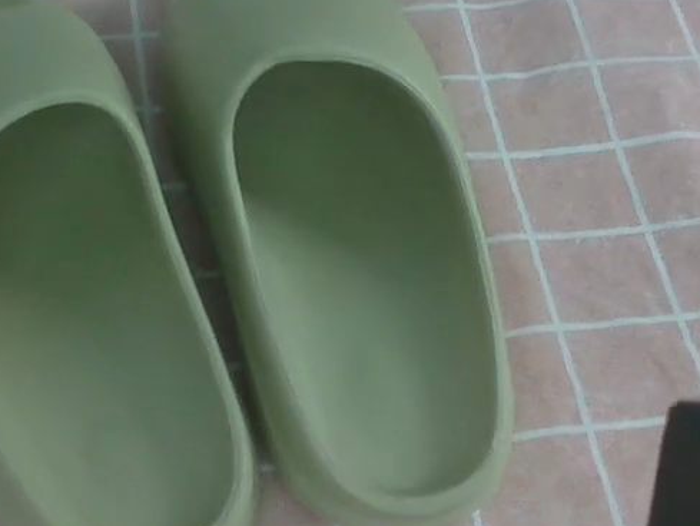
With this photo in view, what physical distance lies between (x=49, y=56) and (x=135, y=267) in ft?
0.26

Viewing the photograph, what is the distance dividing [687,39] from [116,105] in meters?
0.27

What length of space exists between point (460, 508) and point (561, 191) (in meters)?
0.15

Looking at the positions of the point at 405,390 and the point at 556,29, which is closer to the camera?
the point at 405,390

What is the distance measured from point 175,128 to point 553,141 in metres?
0.16

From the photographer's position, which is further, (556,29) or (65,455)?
(556,29)

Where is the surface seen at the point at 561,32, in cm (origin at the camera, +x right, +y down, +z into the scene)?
(9.2, -10.1, 56.6)

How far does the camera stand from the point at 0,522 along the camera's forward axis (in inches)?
16.75

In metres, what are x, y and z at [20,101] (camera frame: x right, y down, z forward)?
(-0.110, -0.054, 0.424)

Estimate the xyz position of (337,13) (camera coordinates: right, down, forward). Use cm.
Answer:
(-0.5, -9.1, 46.9)

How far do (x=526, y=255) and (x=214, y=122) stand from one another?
139 mm

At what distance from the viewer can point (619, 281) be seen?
1.658 feet

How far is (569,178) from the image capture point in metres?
0.53

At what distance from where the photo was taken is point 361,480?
0.43 m

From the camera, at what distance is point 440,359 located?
0.46m

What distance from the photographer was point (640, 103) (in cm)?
55.0

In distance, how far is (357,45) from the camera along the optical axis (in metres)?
0.45

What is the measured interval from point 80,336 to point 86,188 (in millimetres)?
54

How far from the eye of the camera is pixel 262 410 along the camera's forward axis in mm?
442

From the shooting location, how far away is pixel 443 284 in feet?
1.54

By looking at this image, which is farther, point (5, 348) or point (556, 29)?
point (556, 29)
